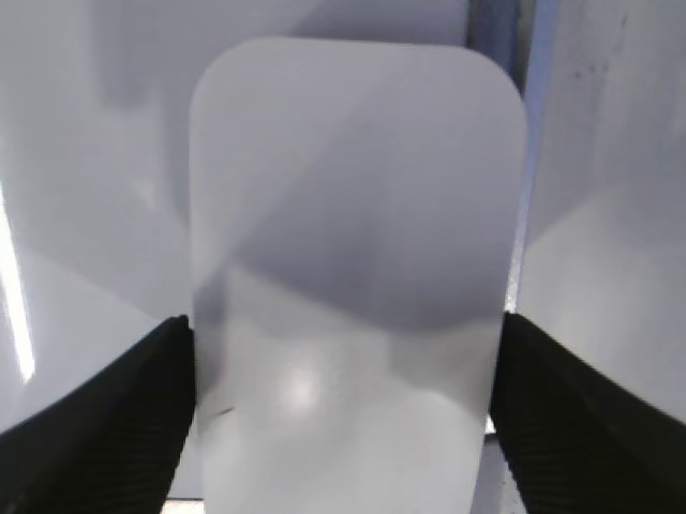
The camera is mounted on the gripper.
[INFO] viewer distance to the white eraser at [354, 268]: 99 millimeters.
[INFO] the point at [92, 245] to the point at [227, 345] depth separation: 32 millimeters.
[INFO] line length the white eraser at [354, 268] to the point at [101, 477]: 52 millimeters.
